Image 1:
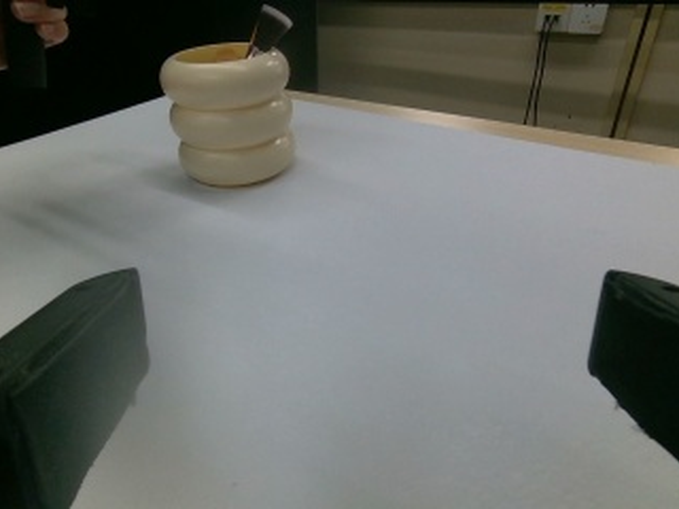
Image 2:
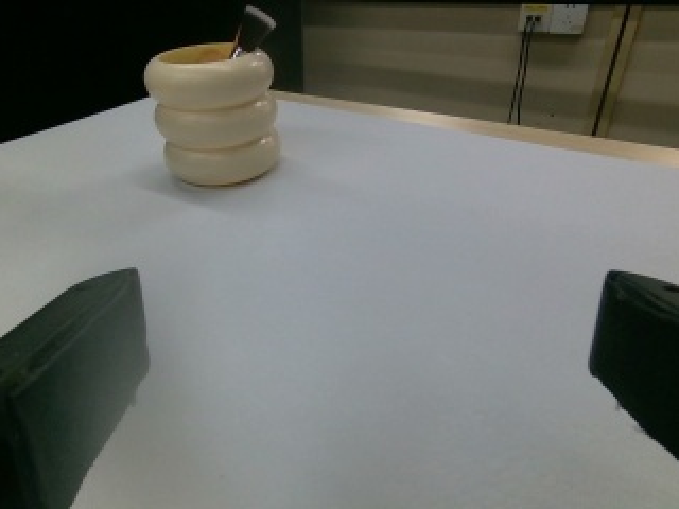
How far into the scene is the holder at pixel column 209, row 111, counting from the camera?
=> Approximately 13.7 inches.
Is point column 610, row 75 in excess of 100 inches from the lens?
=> No.
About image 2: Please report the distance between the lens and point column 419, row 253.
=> Approximately 11.5 inches.
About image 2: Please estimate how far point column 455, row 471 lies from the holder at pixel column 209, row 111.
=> Approximately 11.6 inches.
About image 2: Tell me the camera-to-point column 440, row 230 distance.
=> Approximately 12.4 inches.
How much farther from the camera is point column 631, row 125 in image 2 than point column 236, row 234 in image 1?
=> 39.9 inches.
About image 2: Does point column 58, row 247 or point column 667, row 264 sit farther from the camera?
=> Point column 58, row 247.
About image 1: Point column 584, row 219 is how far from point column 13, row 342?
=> Approximately 13.1 inches.
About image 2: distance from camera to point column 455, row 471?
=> Approximately 6.8 inches.
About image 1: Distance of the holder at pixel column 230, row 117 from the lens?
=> Approximately 13.7 inches.
